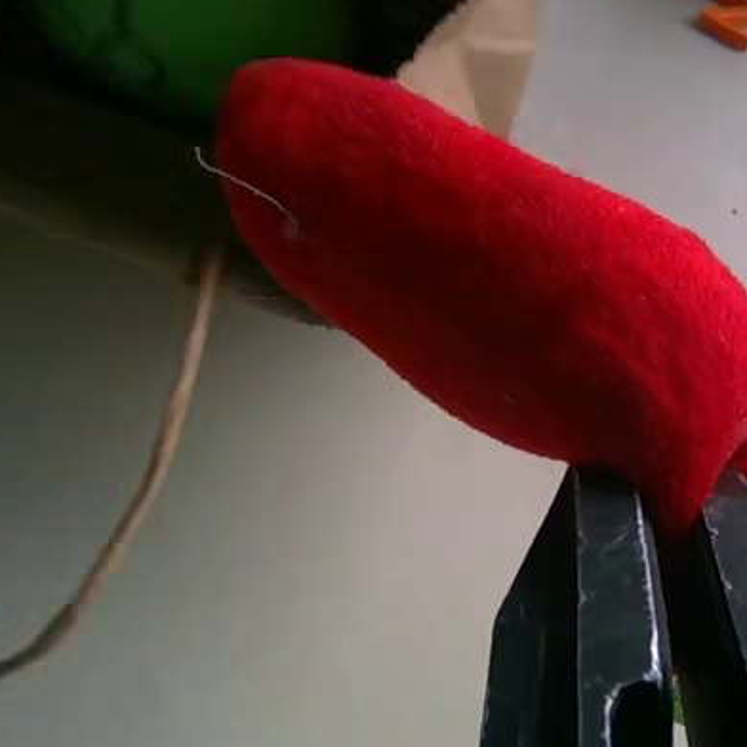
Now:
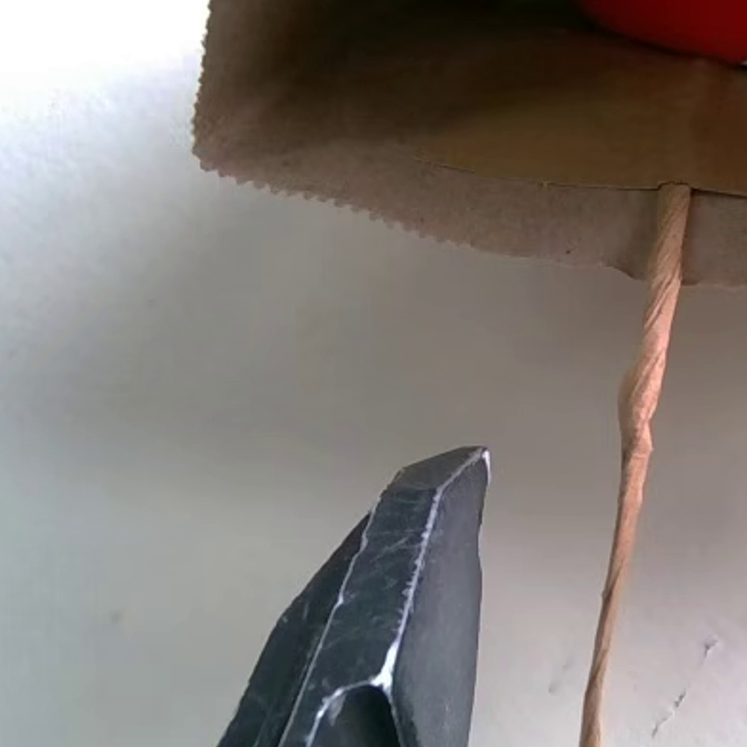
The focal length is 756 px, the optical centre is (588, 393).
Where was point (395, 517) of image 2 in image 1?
on the gripper
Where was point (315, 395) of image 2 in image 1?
out of view
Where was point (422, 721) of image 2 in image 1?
on the gripper
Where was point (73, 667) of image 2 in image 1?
out of view
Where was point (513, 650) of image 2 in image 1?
out of view
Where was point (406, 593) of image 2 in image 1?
on the gripper
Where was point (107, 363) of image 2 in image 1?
out of view
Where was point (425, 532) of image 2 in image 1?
on the gripper
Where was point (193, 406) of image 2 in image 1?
out of view
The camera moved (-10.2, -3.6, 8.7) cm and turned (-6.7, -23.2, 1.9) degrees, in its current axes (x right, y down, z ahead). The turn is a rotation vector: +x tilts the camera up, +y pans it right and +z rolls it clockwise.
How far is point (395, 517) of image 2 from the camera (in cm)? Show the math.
Same point in image 1: it moves with the camera, so can't triangulate
Estimated depth ~ 7.2 cm
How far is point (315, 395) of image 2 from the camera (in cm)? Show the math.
Same point in image 1: out of view, so can't triangulate
Estimated depth ~ 14.1 cm
